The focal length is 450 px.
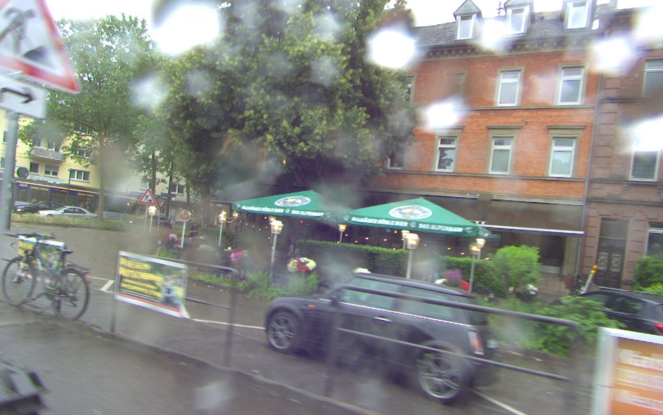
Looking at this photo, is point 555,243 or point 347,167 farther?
point 555,243

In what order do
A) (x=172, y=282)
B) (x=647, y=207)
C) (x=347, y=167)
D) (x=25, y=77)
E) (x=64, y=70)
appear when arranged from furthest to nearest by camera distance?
(x=647, y=207) → (x=347, y=167) → (x=172, y=282) → (x=64, y=70) → (x=25, y=77)

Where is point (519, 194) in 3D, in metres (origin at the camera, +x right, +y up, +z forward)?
(9.54, 0.59, 23.47)

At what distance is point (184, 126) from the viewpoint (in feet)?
63.2

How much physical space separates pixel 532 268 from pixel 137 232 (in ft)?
104

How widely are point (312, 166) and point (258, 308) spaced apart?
926 cm

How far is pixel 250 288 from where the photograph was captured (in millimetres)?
13157

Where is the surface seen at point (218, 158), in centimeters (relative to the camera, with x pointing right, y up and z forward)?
(-522, 216, 2034)

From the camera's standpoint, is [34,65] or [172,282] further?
[172,282]

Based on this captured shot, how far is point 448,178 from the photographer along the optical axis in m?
25.0

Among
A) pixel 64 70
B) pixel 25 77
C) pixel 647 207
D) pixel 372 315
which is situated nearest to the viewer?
pixel 25 77

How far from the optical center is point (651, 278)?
16933mm

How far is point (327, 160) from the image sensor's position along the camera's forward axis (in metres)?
20.7

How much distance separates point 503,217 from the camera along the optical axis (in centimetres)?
2212

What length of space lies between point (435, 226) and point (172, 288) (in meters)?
8.81

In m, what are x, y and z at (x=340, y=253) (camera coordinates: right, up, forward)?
(0.36, -1.94, 19.58)

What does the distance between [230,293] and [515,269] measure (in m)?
7.93

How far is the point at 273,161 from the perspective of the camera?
689 inches

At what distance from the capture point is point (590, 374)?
29.7 feet

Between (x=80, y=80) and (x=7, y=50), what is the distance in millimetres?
451

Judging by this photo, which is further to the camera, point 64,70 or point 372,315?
point 372,315

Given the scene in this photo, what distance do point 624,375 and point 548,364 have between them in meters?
1.39

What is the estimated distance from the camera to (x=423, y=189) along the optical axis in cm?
2546
